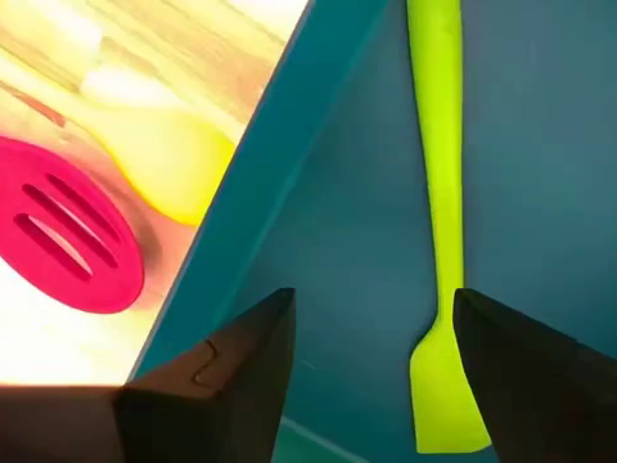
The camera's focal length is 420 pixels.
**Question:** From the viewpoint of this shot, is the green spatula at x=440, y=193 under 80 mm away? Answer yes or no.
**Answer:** No.

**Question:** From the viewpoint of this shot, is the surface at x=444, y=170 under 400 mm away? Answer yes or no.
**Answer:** Yes.

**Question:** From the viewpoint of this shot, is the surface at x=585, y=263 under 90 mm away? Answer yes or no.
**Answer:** No.

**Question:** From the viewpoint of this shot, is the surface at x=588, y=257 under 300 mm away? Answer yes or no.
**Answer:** Yes.

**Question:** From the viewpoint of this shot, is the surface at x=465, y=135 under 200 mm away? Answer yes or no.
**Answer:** Yes.

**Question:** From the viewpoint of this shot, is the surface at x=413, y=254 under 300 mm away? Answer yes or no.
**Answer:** Yes.

